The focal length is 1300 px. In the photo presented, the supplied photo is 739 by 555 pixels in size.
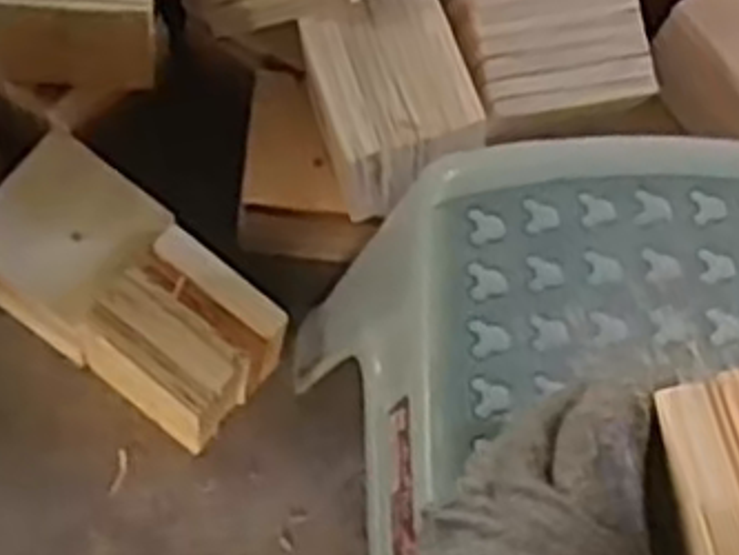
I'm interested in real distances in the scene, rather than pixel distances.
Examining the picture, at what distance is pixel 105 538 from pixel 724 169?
43.7 centimetres

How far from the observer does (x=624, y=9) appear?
0.740 m

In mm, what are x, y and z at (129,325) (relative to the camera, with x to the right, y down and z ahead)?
(-138, 28, 743)

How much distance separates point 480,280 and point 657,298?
0.073 meters

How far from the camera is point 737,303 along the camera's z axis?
21.63 inches

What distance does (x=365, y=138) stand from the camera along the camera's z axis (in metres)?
0.706

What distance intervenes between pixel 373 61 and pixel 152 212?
165 millimetres

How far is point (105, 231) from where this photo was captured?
76.5 cm

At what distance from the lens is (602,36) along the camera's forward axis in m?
0.734

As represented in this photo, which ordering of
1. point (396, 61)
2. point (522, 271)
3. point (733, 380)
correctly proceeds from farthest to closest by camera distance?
point (396, 61), point (522, 271), point (733, 380)

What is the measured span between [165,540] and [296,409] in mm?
115

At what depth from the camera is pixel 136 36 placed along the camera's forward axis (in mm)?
726

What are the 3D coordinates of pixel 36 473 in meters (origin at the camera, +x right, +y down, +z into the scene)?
(-0.209, 0.124, 0.807)

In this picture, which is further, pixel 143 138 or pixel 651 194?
pixel 143 138

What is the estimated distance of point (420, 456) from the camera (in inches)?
20.48

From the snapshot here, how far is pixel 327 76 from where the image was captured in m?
0.717

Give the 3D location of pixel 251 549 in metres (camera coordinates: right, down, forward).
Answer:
(-0.073, 0.167, 0.800)

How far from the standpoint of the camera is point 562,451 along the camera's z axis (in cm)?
43.4

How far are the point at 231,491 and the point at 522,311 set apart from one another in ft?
1.102

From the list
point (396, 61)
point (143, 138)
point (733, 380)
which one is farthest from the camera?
point (143, 138)

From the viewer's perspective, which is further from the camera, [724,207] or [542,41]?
[542,41]

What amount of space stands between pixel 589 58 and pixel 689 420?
0.341 metres
